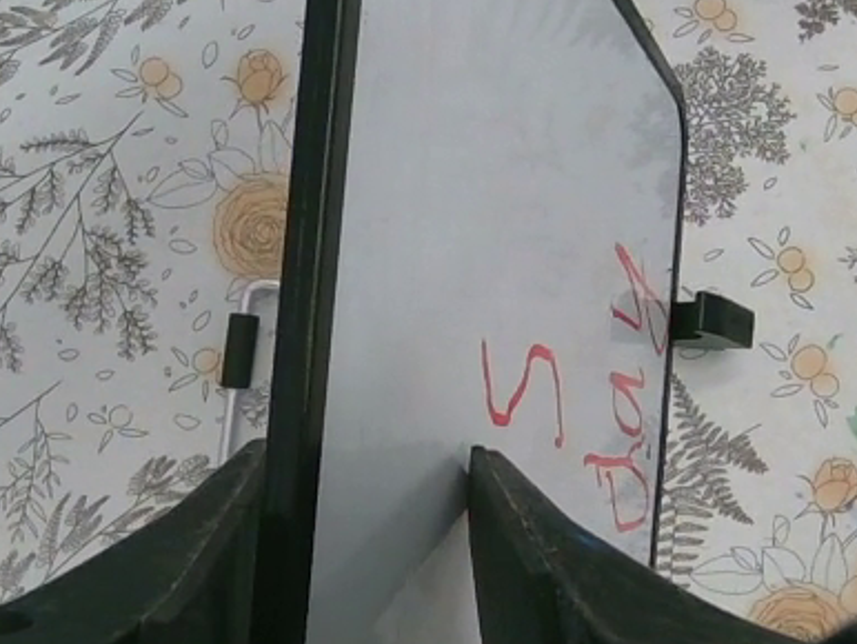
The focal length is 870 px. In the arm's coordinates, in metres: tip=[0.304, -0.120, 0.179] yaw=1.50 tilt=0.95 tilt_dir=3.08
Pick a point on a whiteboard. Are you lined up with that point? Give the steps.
Whiteboard: pixel (513, 187)
Spot straight below the gripper: (376, 466)
Error right in the picture ~ 0.025 m
Error up in the picture ~ 0.053 m
Picture right, in the arm's axes = (cos(yaw), sin(yaw)) = (cos(1.50), sin(1.50)) = (0.071, 0.997)
Picture up, in the arm's axes = (-sin(yaw), cos(yaw)) = (-0.997, 0.071)
Move = error right * picture right + error up * picture up = 0.025 * (0.071, 0.997) + 0.053 * (-0.997, 0.071) = (-0.051, 0.029) m
New position = tip + move = (0.304, -0.120) + (-0.051, 0.029) = (0.253, -0.091) m
Length of the move = sqrt((-0.051)**2 + 0.029**2) = 0.059 m
Lined up (within 0.02 m)? 0.059 >= 0.02, so no
